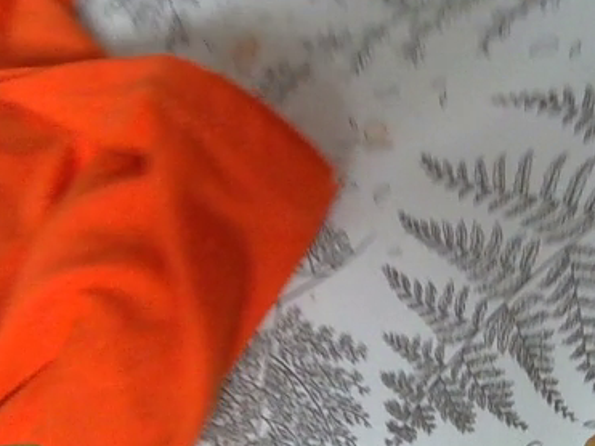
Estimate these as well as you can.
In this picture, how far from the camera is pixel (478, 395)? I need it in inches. 7.0
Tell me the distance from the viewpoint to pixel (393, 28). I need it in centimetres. 21.7
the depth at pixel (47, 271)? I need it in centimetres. 21.1
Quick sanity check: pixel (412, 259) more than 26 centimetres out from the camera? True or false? False
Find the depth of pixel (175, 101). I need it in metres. 0.206
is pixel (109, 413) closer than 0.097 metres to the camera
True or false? False
